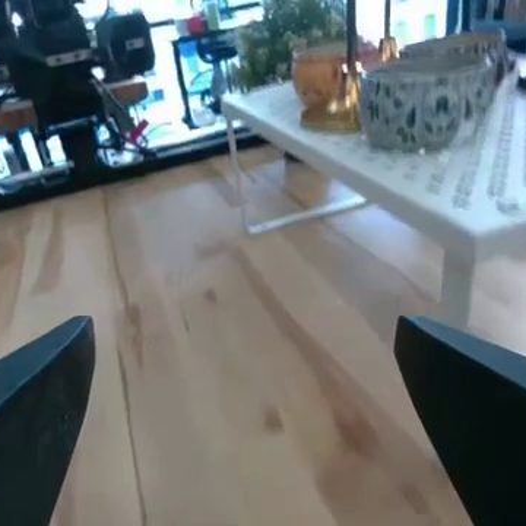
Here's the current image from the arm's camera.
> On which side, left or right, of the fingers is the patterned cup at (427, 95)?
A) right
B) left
A
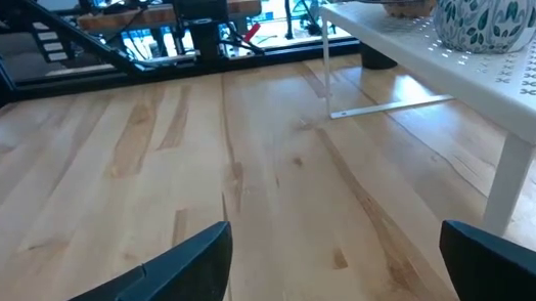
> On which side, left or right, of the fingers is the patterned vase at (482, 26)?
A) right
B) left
A
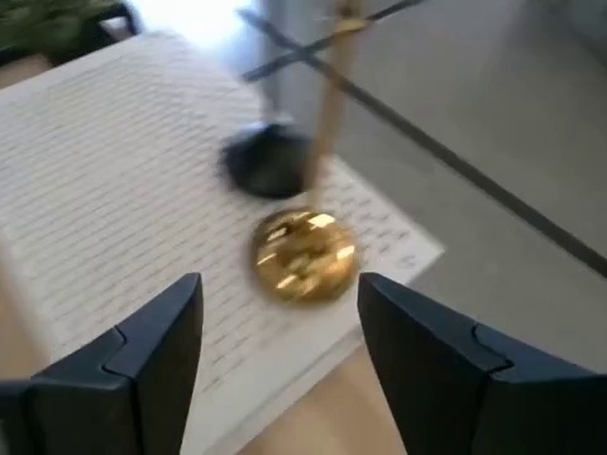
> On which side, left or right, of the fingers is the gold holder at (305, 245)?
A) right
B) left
A
